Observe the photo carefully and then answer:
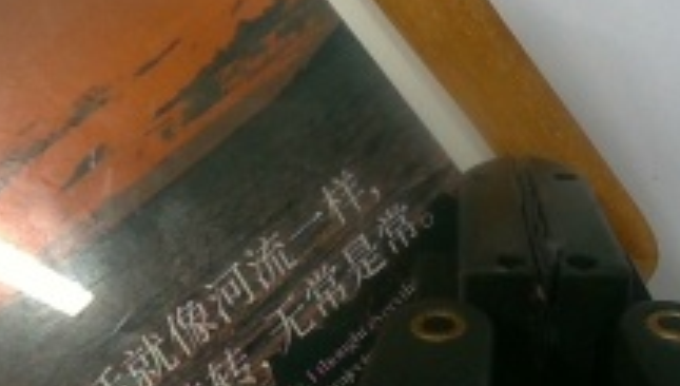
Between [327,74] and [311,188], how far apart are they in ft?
0.052

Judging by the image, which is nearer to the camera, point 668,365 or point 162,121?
point 668,365

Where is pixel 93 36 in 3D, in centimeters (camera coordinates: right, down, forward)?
(-3.1, -2.0, 9.3)

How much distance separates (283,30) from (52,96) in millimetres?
30

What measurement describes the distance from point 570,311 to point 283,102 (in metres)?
0.047

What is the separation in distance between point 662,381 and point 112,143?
0.071m

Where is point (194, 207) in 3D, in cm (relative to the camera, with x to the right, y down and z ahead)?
(-1.8, 0.2, 9.3)

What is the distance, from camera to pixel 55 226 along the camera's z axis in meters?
0.092

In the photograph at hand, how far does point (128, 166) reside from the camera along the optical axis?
9.3cm

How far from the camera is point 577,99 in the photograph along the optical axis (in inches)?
5.76

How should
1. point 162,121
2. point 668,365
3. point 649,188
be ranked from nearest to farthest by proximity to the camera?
point 668,365 → point 162,121 → point 649,188

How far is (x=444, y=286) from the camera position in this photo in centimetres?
8.1

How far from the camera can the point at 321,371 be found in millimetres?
93

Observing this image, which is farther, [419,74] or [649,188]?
[649,188]

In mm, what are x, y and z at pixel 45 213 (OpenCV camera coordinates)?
(-36, 3, 92)

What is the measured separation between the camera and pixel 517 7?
161 mm

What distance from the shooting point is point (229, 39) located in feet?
0.311

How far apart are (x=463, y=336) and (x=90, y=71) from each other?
0.059m

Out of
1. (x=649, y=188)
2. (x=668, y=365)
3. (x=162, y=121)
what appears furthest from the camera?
(x=649, y=188)

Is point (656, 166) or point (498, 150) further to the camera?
point (656, 166)

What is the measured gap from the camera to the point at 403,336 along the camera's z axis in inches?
2.71

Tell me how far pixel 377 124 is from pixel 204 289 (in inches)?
1.26

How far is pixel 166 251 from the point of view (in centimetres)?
9.2
